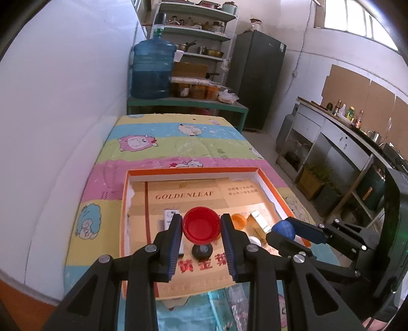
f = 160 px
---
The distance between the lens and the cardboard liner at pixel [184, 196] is 30 cm.
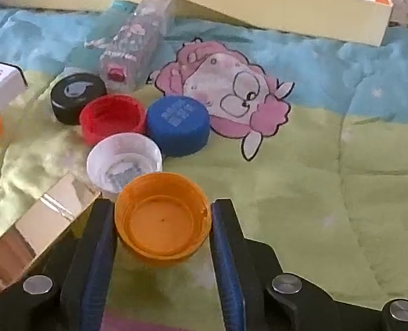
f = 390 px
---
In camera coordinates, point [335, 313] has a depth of 7 cm.
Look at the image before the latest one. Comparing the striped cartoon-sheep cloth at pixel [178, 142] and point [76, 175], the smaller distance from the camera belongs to point [76, 175].
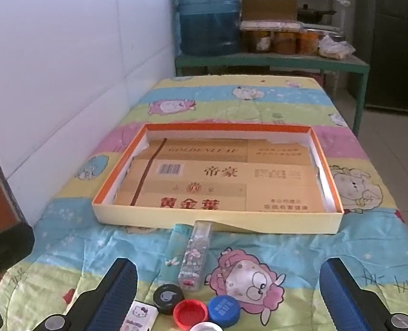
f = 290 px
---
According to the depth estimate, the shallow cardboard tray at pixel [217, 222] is 32 cm from the camera.
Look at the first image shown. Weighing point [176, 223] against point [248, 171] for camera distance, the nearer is point [176, 223].
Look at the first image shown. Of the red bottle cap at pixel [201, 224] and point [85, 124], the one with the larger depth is point [85, 124].
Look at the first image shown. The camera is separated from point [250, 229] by 26 cm.
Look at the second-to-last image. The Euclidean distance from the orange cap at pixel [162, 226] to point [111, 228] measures 2 cm.
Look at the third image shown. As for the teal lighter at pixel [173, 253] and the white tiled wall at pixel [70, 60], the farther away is the white tiled wall.
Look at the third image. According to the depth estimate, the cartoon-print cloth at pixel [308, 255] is 29 cm from the camera.
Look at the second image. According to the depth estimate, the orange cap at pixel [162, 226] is 12 cm from the camera.
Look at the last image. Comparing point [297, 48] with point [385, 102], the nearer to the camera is point [297, 48].
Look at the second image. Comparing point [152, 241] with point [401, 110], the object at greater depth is point [401, 110].
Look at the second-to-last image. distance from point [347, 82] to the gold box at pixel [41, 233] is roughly 18 cm
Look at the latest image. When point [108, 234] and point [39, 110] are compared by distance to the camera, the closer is point [108, 234].
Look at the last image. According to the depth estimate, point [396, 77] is 180 cm from the camera.
